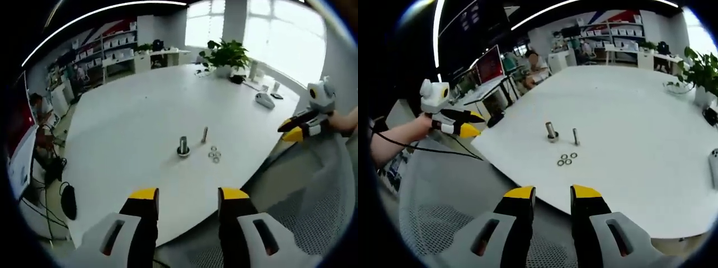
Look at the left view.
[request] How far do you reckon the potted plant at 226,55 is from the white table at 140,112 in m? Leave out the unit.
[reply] 0.785
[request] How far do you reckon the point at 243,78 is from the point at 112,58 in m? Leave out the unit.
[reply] 5.020
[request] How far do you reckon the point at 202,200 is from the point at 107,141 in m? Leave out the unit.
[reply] 0.368
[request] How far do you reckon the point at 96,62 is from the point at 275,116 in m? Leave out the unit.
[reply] 5.500
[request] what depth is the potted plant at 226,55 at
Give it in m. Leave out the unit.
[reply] 0.742
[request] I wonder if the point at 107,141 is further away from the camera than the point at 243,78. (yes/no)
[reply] no
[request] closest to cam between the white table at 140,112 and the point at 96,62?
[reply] white table at 140,112
